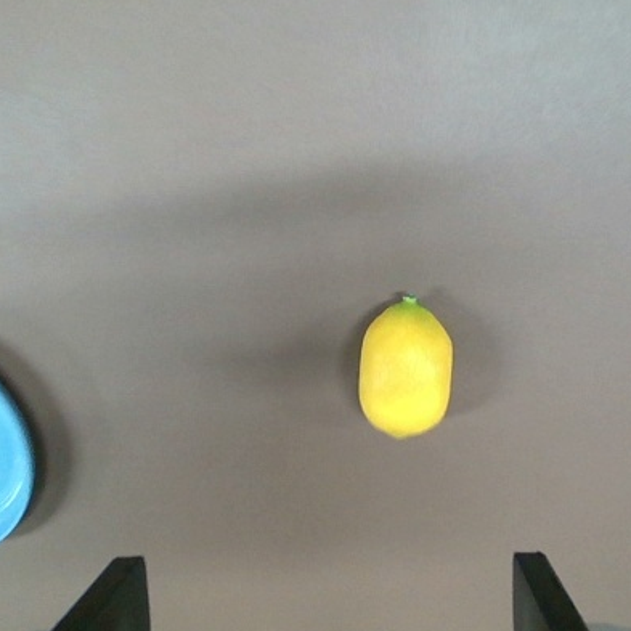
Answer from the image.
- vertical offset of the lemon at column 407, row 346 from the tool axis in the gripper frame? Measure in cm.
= up by 2.9
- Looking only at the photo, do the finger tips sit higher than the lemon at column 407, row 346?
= no
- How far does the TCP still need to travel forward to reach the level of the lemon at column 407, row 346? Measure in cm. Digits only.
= 21.7
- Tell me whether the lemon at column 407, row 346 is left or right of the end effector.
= right
